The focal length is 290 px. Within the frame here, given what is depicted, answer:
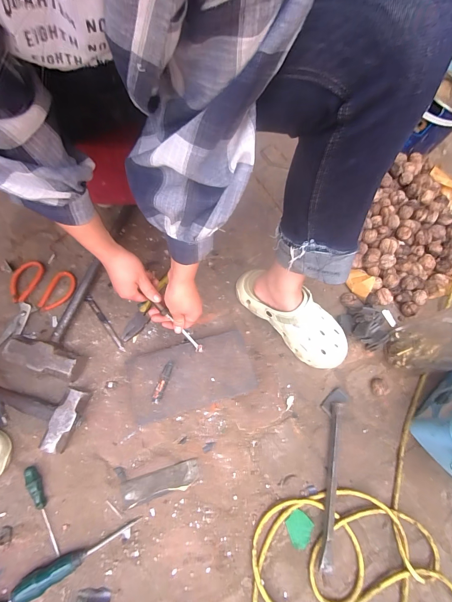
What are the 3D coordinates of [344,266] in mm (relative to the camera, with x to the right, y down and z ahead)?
(183, -53, 444)

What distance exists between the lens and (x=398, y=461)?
549mm

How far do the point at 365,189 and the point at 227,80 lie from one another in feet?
0.669

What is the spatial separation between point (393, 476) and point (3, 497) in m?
0.674

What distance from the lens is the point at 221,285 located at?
66.7 cm

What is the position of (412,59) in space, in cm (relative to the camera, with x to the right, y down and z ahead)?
(15.8, -20.5, 24.4)

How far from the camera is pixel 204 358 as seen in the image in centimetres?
53.9

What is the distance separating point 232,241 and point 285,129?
386 millimetres

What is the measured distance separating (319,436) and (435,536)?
0.246m

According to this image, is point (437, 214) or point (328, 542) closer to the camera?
point (328, 542)

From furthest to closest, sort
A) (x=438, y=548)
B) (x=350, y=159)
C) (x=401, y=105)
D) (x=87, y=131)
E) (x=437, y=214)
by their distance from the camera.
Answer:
(x=437, y=214), (x=438, y=548), (x=87, y=131), (x=350, y=159), (x=401, y=105)

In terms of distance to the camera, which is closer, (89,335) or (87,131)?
(87,131)

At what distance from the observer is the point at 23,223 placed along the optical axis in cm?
66.3

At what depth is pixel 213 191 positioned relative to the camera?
36.9 cm

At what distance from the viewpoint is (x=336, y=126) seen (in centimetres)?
29.9

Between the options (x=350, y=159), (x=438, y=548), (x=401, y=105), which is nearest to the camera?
(x=401, y=105)

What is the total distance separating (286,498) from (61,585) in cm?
37.4

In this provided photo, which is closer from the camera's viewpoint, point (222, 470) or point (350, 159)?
point (350, 159)

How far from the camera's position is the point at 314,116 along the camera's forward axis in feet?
1.005

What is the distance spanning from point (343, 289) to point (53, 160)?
605mm

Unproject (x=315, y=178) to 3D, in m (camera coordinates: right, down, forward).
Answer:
(0.108, -0.148, 0.349)

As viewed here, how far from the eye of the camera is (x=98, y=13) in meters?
0.210

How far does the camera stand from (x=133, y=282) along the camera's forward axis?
497 mm
